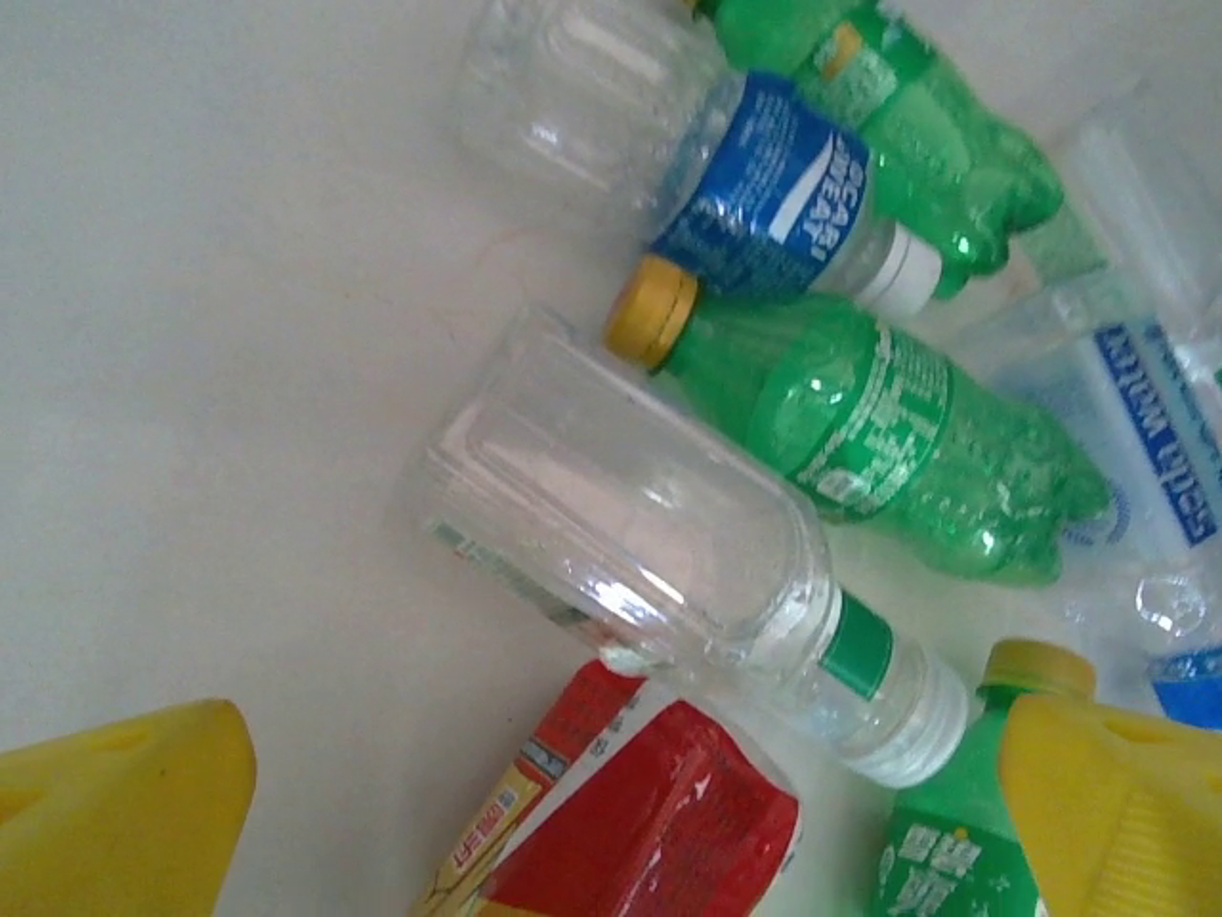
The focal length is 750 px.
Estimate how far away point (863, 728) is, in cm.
19.5
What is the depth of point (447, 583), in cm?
21.0
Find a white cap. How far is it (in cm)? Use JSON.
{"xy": [902, 287], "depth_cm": 24.1}
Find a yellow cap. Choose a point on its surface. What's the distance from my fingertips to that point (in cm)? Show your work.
Where the fingertips would meet: pixel (624, 737), depth ≈ 9.4 cm
Yellow cap: pixel (652, 310), depth ≈ 20.5 cm
Ahead = object depth - fingertip depth = 20.5 - 9.4 = 11.1 cm
Right of the fingertips ≈ 0.9 cm
Down from the fingertips ≈ -7.5 cm
Distance = sqrt(ahead^2 + right^2 + down^2) = sqrt(11.1^2 + 0.9^2 + (-7.5)^2) = 13.4 cm
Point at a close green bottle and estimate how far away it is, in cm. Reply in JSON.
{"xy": [974, 182], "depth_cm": 24.9}
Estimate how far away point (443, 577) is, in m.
0.210
